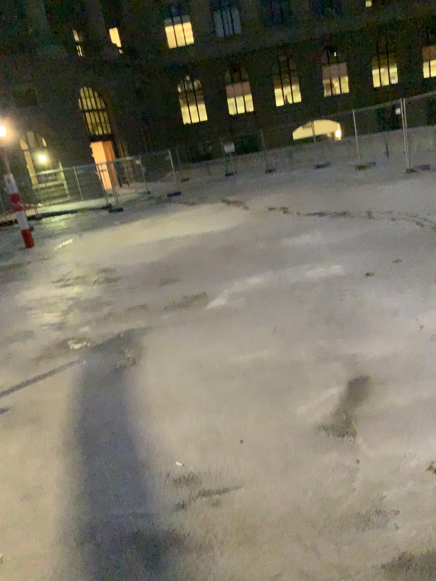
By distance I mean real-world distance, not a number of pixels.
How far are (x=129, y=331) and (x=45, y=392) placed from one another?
1256mm

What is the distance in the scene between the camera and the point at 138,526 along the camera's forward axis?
92.7 inches

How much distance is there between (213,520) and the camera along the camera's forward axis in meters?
2.30

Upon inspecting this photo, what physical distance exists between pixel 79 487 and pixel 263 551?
1125 millimetres

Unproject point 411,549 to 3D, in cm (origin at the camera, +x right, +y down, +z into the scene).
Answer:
(79, 108, 197)

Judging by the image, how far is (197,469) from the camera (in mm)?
2646

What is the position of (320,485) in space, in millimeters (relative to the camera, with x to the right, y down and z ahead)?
(507, 991, 2377)

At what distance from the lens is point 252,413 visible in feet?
10.2

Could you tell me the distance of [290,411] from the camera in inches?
120

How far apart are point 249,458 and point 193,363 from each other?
140 cm

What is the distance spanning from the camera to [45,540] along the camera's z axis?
7.79ft

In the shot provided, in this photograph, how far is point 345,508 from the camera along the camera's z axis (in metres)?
2.22

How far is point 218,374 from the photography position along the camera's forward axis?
3709 millimetres

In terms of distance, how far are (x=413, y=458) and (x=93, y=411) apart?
2.13m

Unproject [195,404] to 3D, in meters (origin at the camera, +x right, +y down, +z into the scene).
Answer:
(-0.15, 0.82, 3.32)

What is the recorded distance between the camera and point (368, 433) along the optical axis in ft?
8.77
